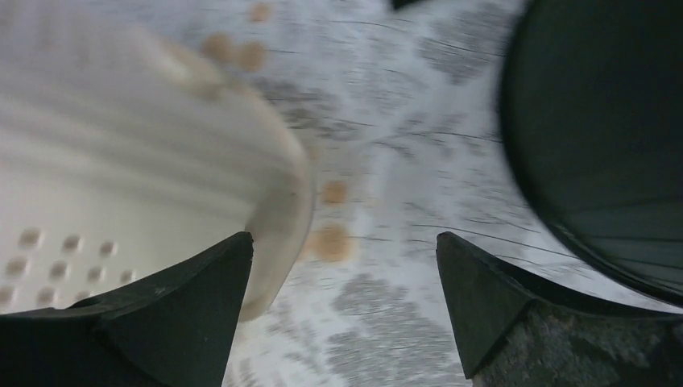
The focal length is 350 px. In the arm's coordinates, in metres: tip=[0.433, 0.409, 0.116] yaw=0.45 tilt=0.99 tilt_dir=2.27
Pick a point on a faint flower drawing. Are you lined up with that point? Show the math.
Faint flower drawing: pixel (465, 46)
Spot straight below the gripper: (398, 233)
Error right in the image: about 0.050 m
Error up in the image: about 0.128 m
Image right, in the arm's axes = (cos(yaw), sin(yaw)) = (cos(0.45), sin(0.45)) = (0.900, 0.435)
Image up, in the arm's axes = (-sin(yaw), cos(yaw)) = (-0.435, 0.900)
Move = error right * image right + error up * image up = 0.050 * (0.900, 0.435) + 0.128 * (-0.435, 0.900) = (-0.011, 0.137) m
Target = tip + move = (0.433, 0.409) + (-0.011, 0.137) = (0.422, 0.546) m
Distance to move = sqrt((-0.011)^2 + 0.137^2) = 0.137 m
Lined up (within 0.02 m)? 0.137 >= 0.02, so no
